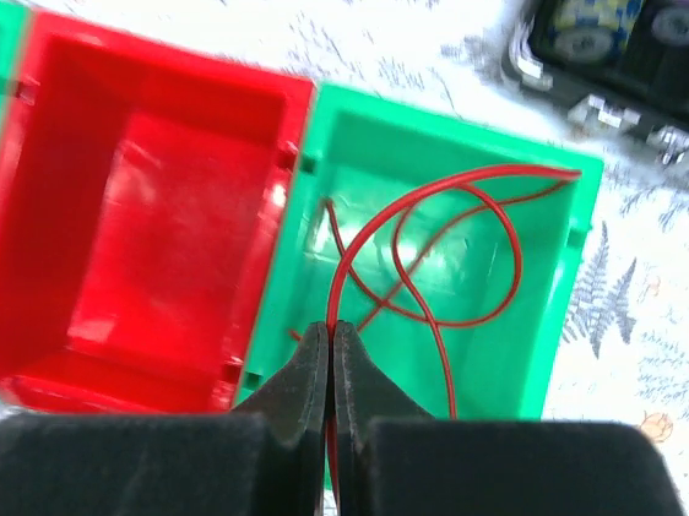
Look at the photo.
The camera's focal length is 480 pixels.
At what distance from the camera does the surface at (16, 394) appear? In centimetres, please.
Roughly 22.3 cm.
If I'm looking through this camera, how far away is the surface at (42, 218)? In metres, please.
It's roughly 0.224 m from the lens.
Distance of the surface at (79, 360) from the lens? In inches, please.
Close to 10.0 in.
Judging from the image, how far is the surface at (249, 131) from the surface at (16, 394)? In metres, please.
Best guess: 0.170 m.
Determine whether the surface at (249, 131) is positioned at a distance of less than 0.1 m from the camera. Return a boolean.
false
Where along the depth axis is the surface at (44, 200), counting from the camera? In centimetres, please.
The camera is 22.3 cm from the surface at (44, 200).
